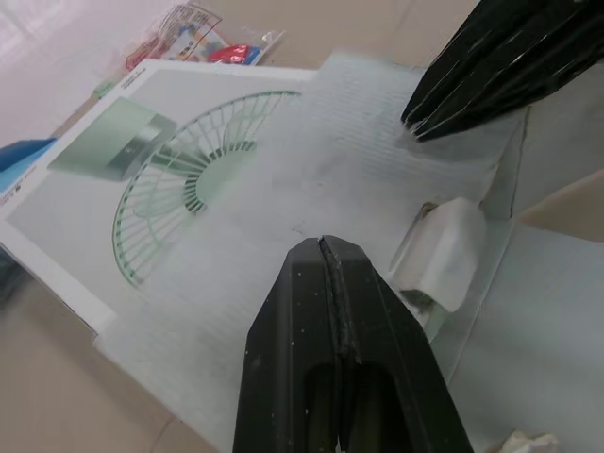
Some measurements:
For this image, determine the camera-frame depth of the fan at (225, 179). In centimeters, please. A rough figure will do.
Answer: 15 cm
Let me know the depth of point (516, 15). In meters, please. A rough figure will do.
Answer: 0.10 m
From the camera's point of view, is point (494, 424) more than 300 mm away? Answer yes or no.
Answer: No
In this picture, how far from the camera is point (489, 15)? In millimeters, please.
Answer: 107 mm
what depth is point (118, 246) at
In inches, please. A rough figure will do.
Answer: 6 in
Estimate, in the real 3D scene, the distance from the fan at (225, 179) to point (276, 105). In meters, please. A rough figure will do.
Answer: 0.04 m
